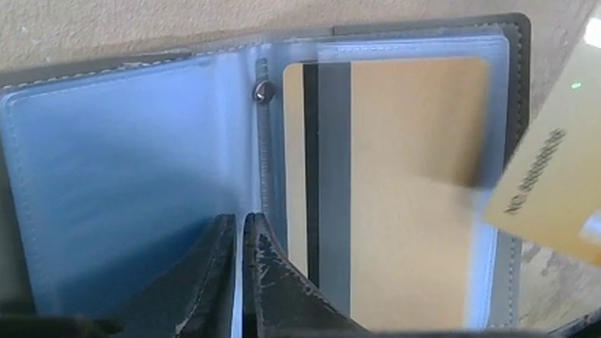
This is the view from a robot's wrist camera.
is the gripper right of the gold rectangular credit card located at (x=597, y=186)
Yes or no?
no
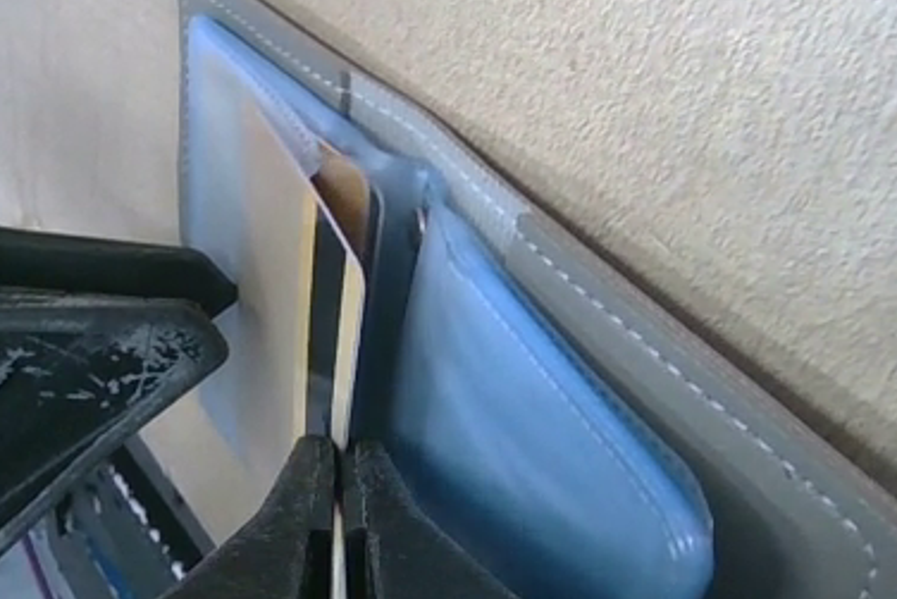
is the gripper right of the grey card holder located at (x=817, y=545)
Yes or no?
no
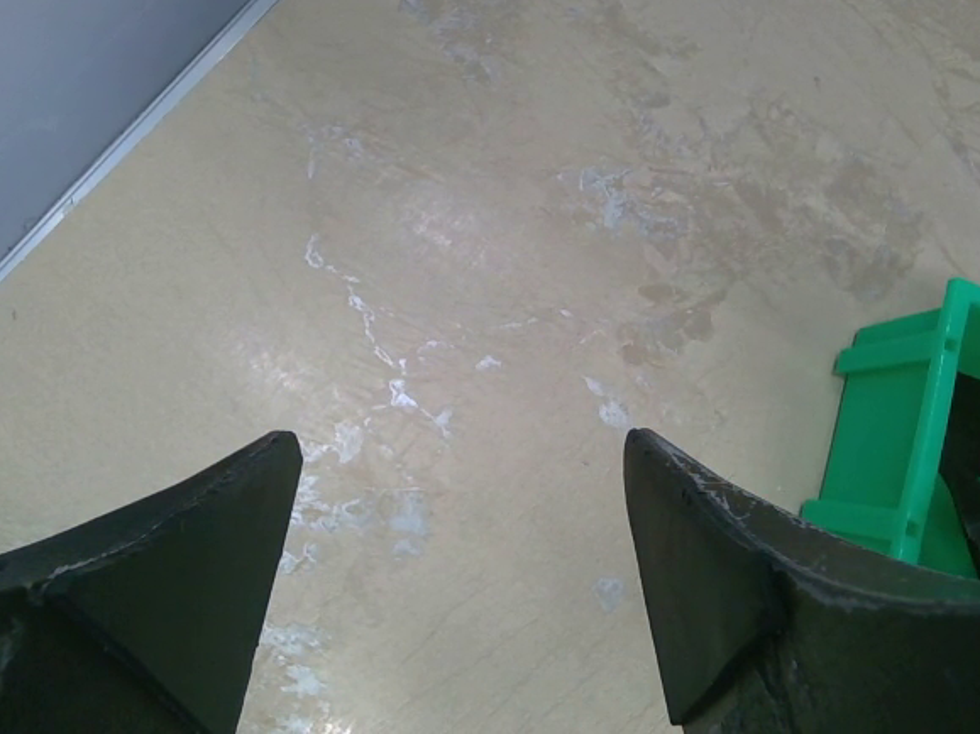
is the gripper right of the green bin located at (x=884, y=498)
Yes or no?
no
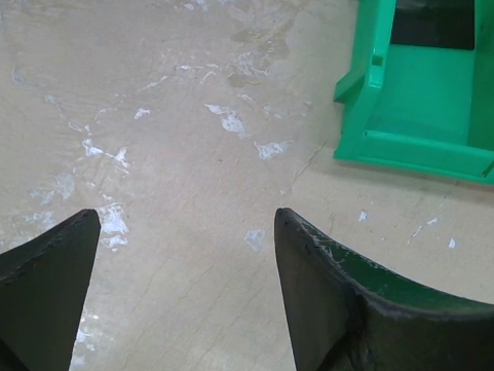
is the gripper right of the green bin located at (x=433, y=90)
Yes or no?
no
